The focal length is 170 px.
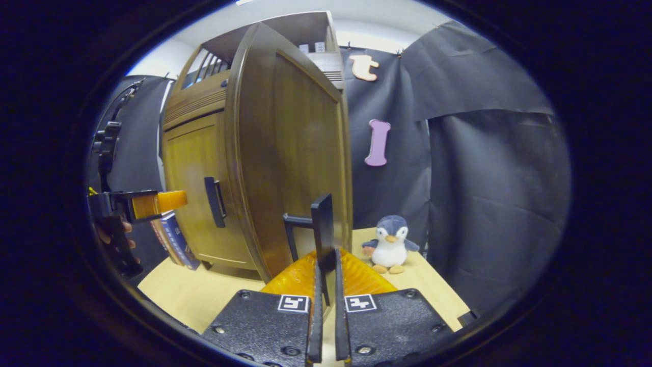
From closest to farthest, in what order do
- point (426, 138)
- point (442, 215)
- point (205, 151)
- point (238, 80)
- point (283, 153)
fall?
1. point (238, 80)
2. point (283, 153)
3. point (205, 151)
4. point (442, 215)
5. point (426, 138)

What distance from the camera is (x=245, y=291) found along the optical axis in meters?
0.062

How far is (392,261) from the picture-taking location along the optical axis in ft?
1.449

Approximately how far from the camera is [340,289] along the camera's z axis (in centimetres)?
7.6

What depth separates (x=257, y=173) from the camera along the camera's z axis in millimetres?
120

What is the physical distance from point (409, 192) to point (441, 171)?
0.277 meters

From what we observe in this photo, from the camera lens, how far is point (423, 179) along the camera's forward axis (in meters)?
0.914

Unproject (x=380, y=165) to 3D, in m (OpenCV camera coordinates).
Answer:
(0.315, -0.142, 0.918)

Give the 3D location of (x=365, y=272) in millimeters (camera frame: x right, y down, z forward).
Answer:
(27, 67, 97)

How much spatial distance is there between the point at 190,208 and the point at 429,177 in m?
1.197

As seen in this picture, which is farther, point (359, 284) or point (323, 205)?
point (323, 205)

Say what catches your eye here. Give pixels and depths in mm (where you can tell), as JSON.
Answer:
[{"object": "soft plush penguin", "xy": [390, 243], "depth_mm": 429}, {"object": "pale worktop", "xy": [204, 291]}]

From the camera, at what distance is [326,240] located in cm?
11.8

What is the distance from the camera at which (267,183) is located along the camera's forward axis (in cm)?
13.1

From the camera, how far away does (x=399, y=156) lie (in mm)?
914

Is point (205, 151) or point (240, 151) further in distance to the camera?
point (205, 151)

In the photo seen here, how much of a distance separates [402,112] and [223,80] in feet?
3.295

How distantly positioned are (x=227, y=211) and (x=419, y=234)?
1.075m
